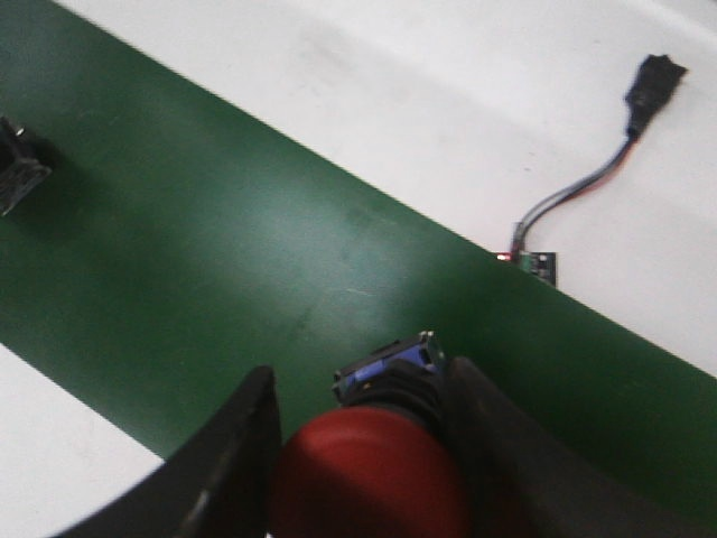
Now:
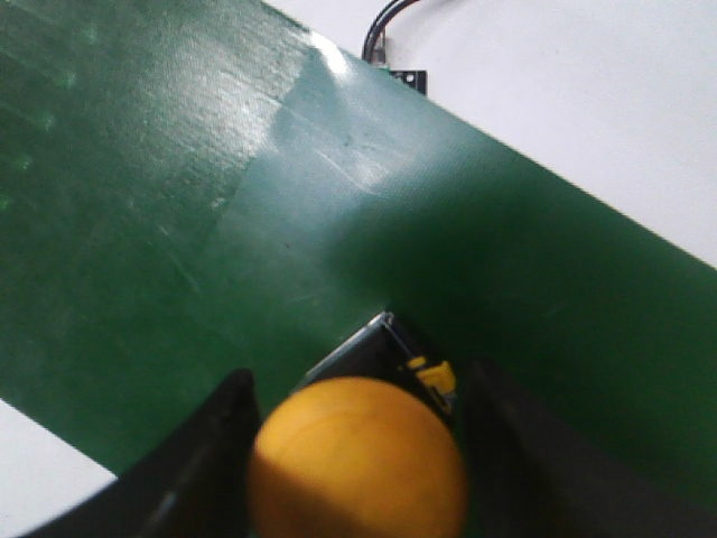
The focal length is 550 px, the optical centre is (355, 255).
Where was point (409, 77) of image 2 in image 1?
[542, 258]
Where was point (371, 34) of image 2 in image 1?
[519, 231]
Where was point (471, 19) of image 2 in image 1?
[591, 212]
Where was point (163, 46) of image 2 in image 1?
[388, 268]
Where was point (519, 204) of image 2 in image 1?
[666, 388]
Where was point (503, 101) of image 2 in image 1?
[622, 276]
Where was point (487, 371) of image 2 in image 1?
on the gripper
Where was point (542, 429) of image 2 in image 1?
on the gripper
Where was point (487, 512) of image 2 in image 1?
on the gripper
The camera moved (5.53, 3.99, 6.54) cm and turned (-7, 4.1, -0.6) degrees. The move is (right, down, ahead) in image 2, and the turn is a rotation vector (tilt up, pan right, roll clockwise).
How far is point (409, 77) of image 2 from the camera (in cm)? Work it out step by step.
Match in image 1: (542, 258)
Lens distortion: small
Corrected for the turn = (542, 258) rotated by (7, -4.1, 0.6) degrees = (500, 193)
Disparity in y = 193 - 77 = 116 px
Pixels from centre = 193 - 255 = -62 px
Depth = (focal length * move down - pixels from centre * move ahead) / disparity = (550 * 3.99 - (-62) * 6.54) / 116 = (2194.5 - (-405.48)) / 116 = 2599.98 / 116 = 22.4 cm
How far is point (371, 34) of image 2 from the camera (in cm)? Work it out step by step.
Match in image 1: (519, 231)
Lens distortion: small
Corrected for the turn = (519, 231) rotated by (7, -4.1, 0.6) degrees = (479, 166)
Disparity in y = 166 - 34 = 132 px
Pixels from centre = 166 - 255 = -89 px
Depth = (focal length * move down - pixels from centre * move ahead) / disparity = (550 * 3.99 - (-89) * 6.54) / 132 = (2194.5 - (-582.06)) / 132 = 2776.56 / 132 = 21.0 cm
